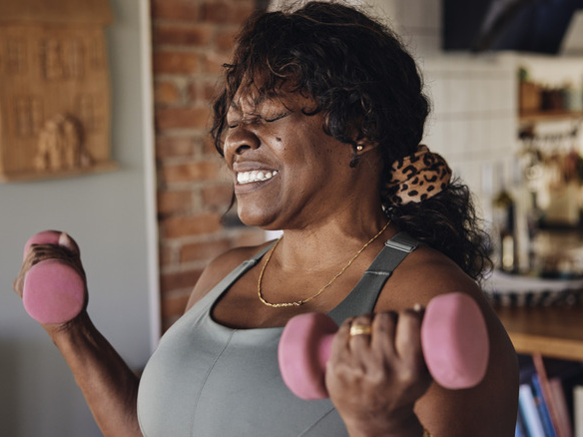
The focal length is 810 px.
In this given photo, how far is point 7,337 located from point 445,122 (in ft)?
6.97

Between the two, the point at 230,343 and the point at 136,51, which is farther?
the point at 136,51

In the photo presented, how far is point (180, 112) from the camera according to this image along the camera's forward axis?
2.38 meters

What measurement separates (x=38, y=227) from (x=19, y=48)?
0.45 metres

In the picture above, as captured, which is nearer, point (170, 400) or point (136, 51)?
point (170, 400)

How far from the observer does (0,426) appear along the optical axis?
207 centimetres

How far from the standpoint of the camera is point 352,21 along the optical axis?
3.37 ft

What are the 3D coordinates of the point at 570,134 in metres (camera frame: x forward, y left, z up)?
(4.86, -1.68, 0.51)

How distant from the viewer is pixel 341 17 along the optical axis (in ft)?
3.37

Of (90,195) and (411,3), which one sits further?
(411,3)

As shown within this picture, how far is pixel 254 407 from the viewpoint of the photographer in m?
0.92

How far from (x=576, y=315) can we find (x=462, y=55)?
1.66 m

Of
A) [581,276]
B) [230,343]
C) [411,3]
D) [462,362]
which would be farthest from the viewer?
[411,3]

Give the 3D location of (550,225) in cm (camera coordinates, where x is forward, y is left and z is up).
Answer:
(461, -148, -4)

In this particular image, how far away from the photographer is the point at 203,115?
7.99 feet

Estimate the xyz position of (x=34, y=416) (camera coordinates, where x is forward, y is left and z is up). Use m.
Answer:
(2.15, 0.68, -0.52)

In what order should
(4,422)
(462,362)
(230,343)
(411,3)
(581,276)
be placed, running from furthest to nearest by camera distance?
1. (411,3)
2. (581,276)
3. (4,422)
4. (230,343)
5. (462,362)

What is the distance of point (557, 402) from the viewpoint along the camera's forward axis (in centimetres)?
225

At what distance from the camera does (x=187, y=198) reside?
2.42m

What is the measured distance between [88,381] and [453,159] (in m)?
2.68

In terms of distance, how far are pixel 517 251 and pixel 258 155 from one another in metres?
2.73

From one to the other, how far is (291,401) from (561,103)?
4.21 meters

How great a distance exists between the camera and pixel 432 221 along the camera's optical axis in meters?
1.10
